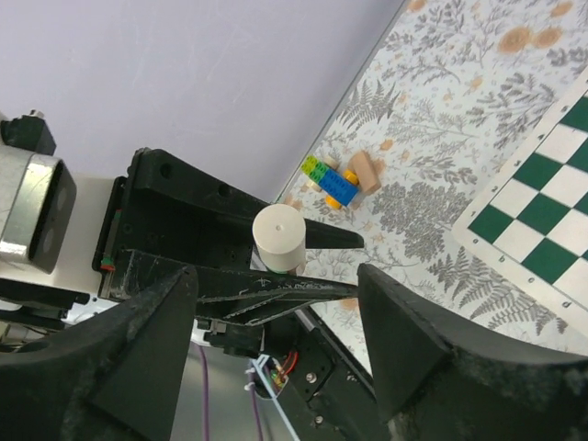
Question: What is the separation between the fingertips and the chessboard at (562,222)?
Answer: around 15.1 inches

